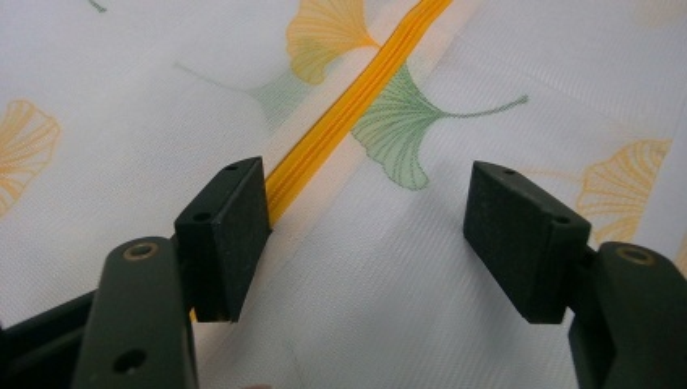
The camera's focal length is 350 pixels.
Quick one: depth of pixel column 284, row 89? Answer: Looks like 0.124 m.
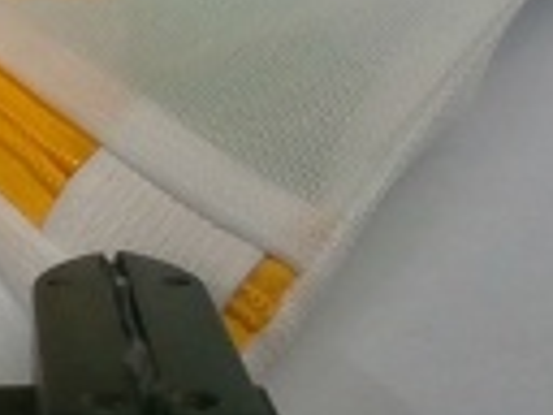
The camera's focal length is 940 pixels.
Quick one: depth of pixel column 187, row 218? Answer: Looks like 0.100 m.
